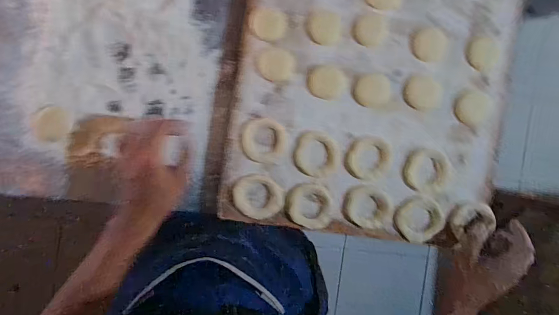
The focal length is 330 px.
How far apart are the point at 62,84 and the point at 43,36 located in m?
0.074

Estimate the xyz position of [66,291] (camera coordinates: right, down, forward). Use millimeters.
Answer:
(-241, 152, 377)

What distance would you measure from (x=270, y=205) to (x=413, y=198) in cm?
22.3

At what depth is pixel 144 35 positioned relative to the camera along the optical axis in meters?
0.503

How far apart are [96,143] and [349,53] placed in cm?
40.6

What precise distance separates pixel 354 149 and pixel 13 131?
19.98 inches

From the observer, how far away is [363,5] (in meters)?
0.496

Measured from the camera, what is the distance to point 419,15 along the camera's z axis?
1.624ft

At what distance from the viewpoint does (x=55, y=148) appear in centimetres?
49.5

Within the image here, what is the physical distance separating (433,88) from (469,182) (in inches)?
6.28

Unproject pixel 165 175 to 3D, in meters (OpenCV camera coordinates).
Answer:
(-0.143, 0.023, 0.418)

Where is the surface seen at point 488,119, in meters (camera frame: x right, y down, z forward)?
(0.323, -0.059, 0.513)

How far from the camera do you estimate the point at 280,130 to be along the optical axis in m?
0.490

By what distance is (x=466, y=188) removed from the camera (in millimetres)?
521

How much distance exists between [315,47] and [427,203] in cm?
29.4

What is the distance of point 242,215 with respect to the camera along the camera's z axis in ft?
1.624

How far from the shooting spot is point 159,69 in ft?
1.685

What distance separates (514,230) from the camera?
0.492 metres
